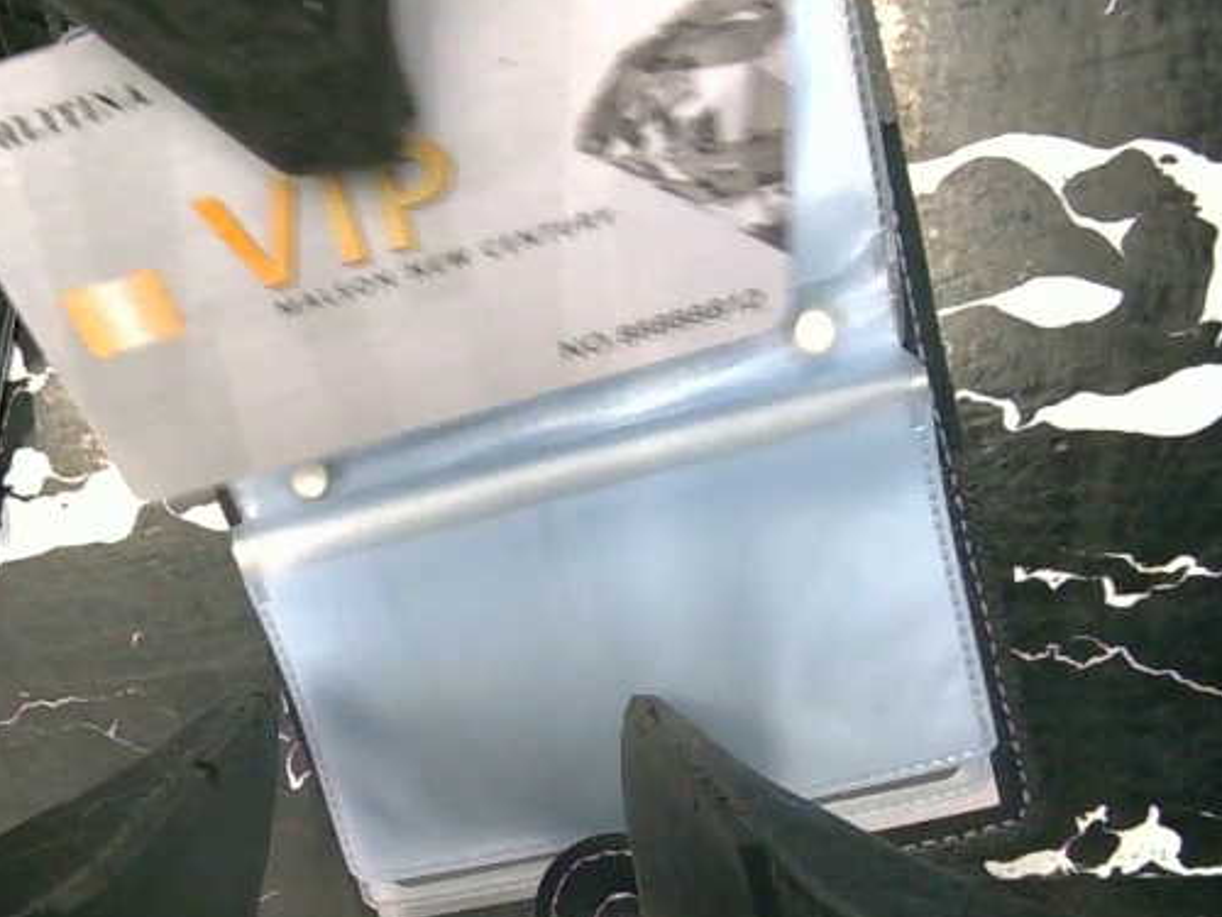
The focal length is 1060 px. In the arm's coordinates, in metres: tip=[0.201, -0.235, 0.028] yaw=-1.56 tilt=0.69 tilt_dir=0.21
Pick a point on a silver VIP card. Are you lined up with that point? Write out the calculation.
Silver VIP card: pixel (274, 319)
Where the gripper would land if lowered straight down: (448, 707)
Offset right in the picture: about -0.015 m
Offset up in the picture: about 0.054 m
Picture right, in the arm's axes = (cos(yaw), sin(yaw)) = (cos(-1.56), sin(-1.56)) = (0.011, -1.000)
Picture up, in the arm's axes = (-sin(yaw), cos(yaw)) = (1.000, 0.011)
Move = offset right * picture right + offset up * picture up = -0.015 * (0.011, -1.000) + 0.054 * (1.000, 0.011) = (0.054, 0.016) m
Goal = tip + move = (0.201, -0.235) + (0.054, 0.016) = (0.255, -0.219) m
Distance to move = sqrt(0.054^2 + 0.016^2) = 0.056 m
Lined up (within 0.02 m)? 0.056 >= 0.02, so no
